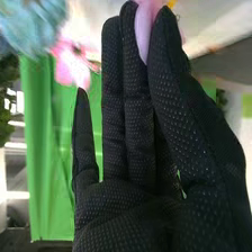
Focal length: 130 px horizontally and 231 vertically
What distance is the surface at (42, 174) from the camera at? roughly 1.31 m
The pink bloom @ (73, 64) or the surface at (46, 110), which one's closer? the pink bloom @ (73, 64)
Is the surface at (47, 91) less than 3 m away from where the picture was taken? yes
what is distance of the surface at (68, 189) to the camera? roughly 1.37 m
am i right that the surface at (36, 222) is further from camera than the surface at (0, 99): no
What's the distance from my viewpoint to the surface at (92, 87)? roughly 1.29 m
